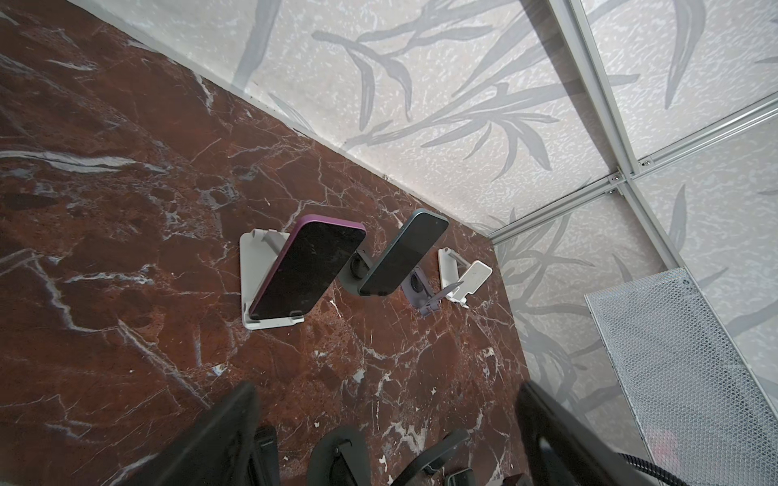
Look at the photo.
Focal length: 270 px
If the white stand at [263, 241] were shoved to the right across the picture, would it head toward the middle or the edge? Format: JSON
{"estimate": "the middle"}

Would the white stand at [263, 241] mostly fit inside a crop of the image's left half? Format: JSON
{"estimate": "yes"}

